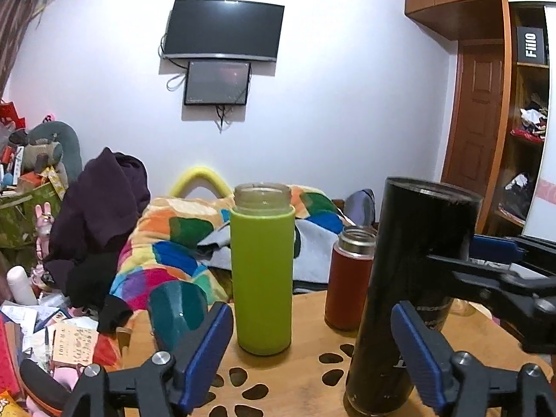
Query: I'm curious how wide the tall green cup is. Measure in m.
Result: 0.058 m.
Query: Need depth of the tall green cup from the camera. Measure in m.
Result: 0.217 m.
